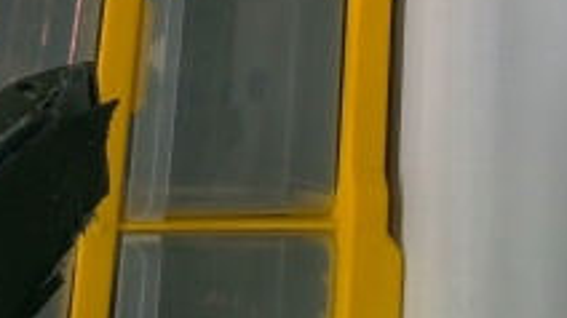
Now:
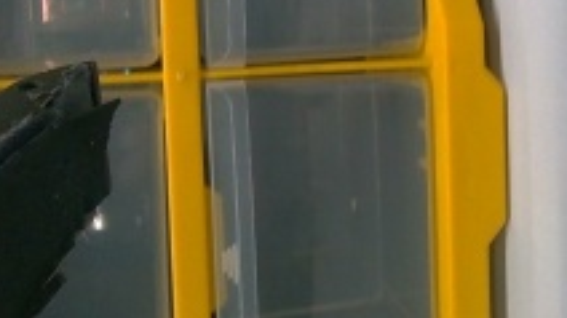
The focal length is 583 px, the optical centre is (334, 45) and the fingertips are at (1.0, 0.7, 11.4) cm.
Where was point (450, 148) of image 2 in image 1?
[349, 309]
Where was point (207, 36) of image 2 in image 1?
[130, 188]
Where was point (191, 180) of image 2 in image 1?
out of view
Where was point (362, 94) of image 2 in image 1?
[271, 252]
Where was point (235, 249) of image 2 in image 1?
out of view
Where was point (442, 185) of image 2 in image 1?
out of view
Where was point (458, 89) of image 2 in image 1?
[361, 252]
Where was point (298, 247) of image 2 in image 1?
out of view
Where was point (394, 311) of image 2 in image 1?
out of view
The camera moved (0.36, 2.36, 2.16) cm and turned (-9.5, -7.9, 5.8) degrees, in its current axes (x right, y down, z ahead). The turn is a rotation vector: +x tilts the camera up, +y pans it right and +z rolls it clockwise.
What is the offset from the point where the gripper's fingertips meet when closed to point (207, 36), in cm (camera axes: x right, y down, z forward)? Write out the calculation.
Same point in image 1: (130, 188)
Lens distortion: small
With the camera's turn undone = (130, 188) rotated by (9.5, 7.9, -5.8) degrees = (231, 100)
Disparity in y = 100 − 36 = 64 px
Pixels from centre = 100 − 45 = 55 px
Depth = (focal length × move down − pixels from centre × move ahead) ÷ disparity = (583 × 2.36 − 55 × 2.16) ÷ 64 = (1375.88 − 118.8) ÷ 64 = 1257.08 ÷ 64 = 19.6 cm
Right of the camera = (x − centre x) × depth ÷ focal length = (207 − 334) × 19.6 ÷ 583 = -4.3 cm
Down from the camera = (y − centre y) × depth ÷ focal length = (36 − 45) × 19.6 ÷ 583 = -0.3 cm
From the fingertips = (right, down, depth) − fingertips = (-4.3, -0.3, 19.6) − (1.0, 0.7, 11.4) = (-5.3, -1.0, 8.2) cm
Would the fingertips close on that exact spot? no
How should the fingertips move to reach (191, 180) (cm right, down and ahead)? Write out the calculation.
Same point in image 1: out of view, so can't triangulate
Depth by eye ≈ 19.2 cm
Right of the camera = (x − centre x) × depth ÷ focal length = (191 − 334) × 19.2 ÷ 583 = -4.7 cm
Down from the camera = (y − centre y) × depth ÷ focal length = (180 − 45) × 19.2 ÷ 583 = 4.4 cm
From the fingertips = (right, down, depth) − fingertips = (-4.7, 4.4, 19.2) − (1.0, 0.7, 11.4) = (-5.7, 3.7, 7.8) cm
Would the fingertips close on that exact spot? no
